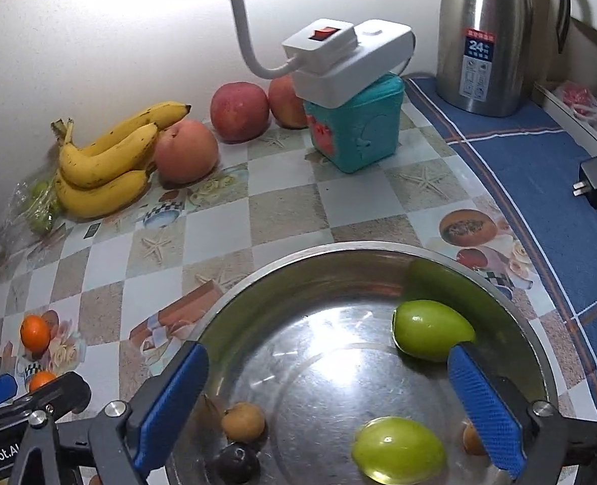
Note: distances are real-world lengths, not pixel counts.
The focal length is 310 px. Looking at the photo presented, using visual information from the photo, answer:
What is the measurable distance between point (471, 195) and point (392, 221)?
83mm

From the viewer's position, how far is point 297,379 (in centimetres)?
18.7

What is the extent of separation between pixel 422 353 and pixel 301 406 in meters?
0.083

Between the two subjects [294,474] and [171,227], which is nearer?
[294,474]

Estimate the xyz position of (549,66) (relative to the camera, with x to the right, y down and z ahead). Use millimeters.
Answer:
(415, -312, 329)

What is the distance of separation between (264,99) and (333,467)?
1.196 ft

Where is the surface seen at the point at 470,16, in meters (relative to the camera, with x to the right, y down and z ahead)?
(0.190, -0.269, 0.246)

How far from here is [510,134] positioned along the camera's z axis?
0.977 ft

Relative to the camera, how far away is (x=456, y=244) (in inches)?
8.75

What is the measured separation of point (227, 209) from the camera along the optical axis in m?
0.291

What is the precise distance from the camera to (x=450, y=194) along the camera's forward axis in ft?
0.832

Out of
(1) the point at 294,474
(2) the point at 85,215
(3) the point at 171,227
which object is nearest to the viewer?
(1) the point at 294,474

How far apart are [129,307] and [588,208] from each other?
1.523ft

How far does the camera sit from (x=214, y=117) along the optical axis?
0.337 metres

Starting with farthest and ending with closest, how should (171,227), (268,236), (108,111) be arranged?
(108,111) → (171,227) → (268,236)

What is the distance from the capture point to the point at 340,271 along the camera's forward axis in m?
0.206

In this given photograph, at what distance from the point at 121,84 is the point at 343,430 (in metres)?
0.485

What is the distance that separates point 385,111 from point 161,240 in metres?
0.241

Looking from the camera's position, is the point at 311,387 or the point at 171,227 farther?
the point at 171,227

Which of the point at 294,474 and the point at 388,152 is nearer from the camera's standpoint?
the point at 294,474

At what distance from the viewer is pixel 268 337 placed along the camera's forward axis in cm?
20.5

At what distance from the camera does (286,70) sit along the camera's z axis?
0.192 metres

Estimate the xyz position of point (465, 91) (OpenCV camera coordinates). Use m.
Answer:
(0.208, -0.199, 0.321)
